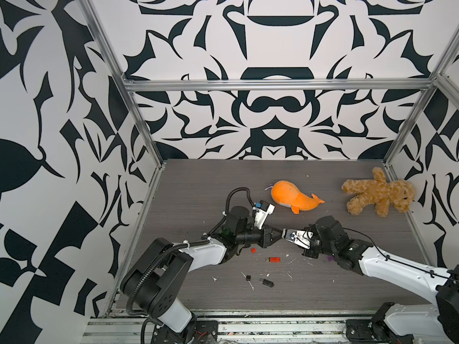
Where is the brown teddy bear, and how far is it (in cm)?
(383, 194), 101.7 cm
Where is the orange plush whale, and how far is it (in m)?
(285, 192), 1.021 m
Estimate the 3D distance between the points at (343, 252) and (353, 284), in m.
0.297
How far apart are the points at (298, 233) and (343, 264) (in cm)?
15.7
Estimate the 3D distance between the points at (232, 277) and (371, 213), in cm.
63.0
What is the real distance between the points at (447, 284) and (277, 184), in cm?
67.7
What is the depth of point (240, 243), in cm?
75.4
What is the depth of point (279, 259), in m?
0.904
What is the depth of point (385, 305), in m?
0.696
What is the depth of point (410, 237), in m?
0.981
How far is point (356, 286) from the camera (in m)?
0.852
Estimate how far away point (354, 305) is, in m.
0.814
